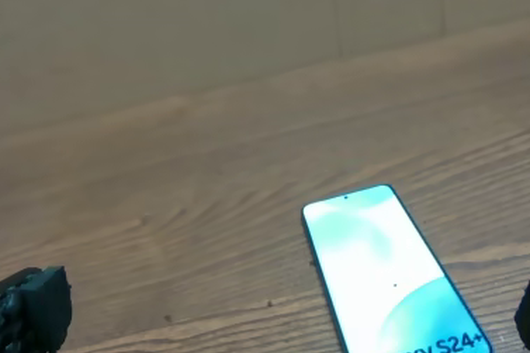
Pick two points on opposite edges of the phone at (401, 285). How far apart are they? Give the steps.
Physical span ≈ 7.4 cm
Edge pixels: (330, 308), (444, 273)
Span in pixels = sqrt((444 - 330)^2 + (308 - 273)^2) = 119 px
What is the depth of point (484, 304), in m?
0.269
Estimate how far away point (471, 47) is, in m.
0.585
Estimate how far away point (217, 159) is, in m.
0.465
